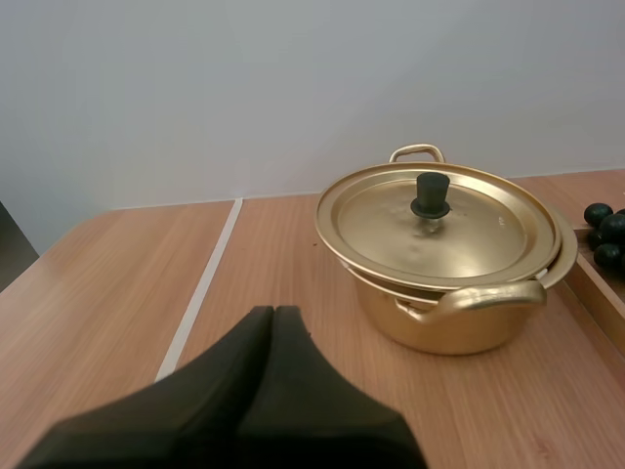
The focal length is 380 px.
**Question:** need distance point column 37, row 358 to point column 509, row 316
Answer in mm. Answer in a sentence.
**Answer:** The straight-line distance between point column 37, row 358 and point column 509, row 316 is 346 millimeters.

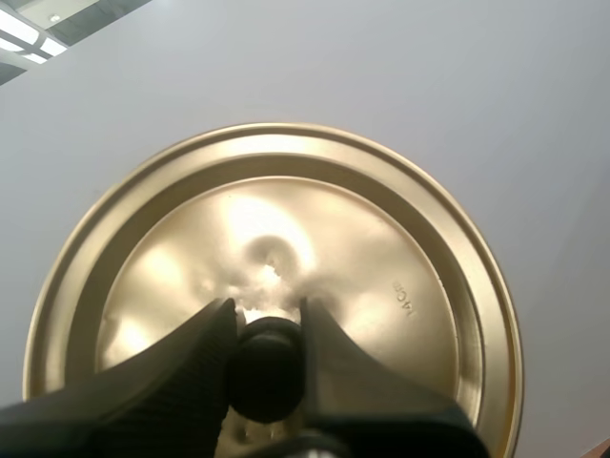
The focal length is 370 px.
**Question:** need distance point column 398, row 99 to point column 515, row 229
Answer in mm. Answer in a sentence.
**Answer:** The straight-line distance between point column 398, row 99 and point column 515, row 229 is 206 millimeters.

